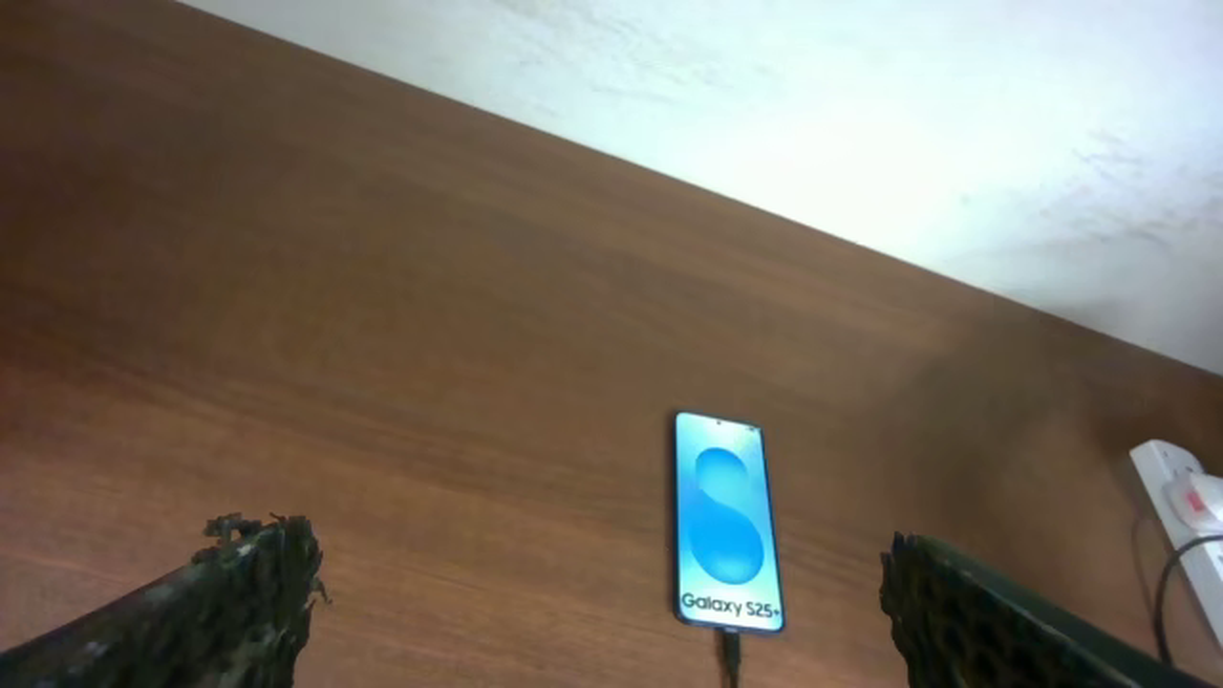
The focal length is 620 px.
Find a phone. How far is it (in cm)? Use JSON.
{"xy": [729, 574], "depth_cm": 41.5}
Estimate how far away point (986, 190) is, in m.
0.655
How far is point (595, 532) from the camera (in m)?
0.412
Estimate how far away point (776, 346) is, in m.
0.578
